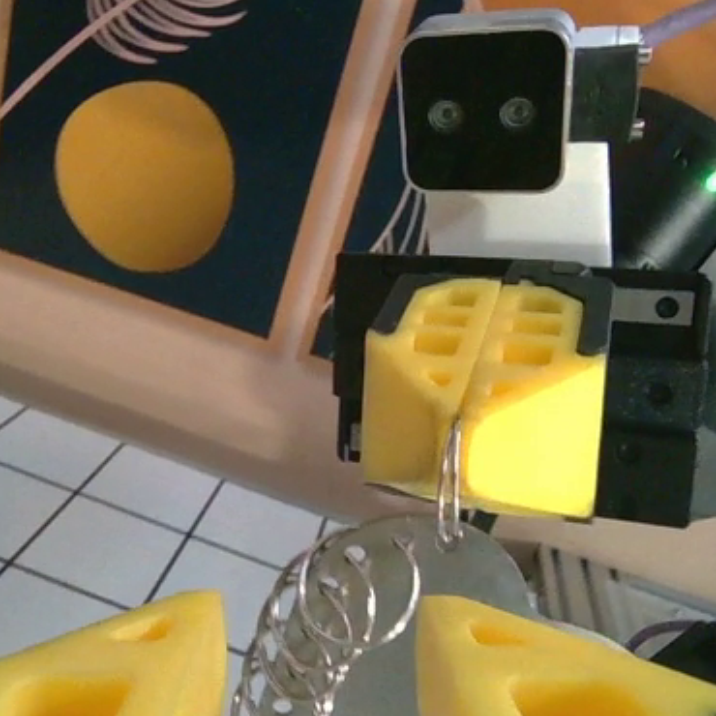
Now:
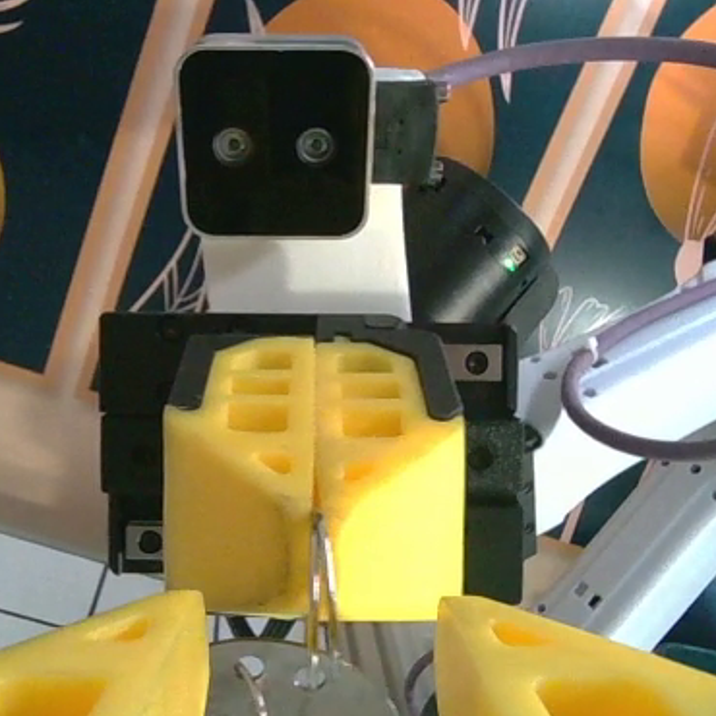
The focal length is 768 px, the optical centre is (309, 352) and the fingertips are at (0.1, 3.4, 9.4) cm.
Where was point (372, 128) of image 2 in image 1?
[569, 95]
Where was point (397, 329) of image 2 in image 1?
[579, 276]
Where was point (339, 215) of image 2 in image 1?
[537, 173]
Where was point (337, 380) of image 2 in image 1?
[511, 317]
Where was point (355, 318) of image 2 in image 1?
[544, 264]
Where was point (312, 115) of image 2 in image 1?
[514, 86]
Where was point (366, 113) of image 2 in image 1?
[563, 82]
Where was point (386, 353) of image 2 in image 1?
[560, 296]
